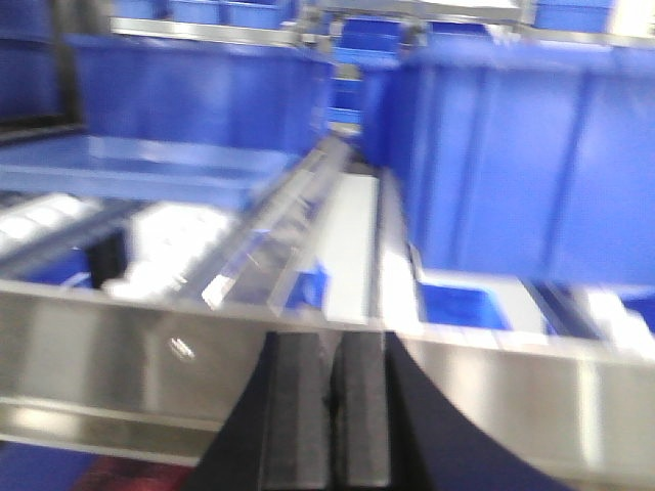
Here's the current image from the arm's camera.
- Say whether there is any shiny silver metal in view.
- Yes, there is.
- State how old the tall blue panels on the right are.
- I can't tell their age from a photo.
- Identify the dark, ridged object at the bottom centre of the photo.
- It looks like the closed fingers of a gripper.
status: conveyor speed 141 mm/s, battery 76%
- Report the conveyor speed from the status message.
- 141 mm/s
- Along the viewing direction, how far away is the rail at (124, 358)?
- 25.8 cm
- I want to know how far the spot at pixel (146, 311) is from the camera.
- 25.2 cm
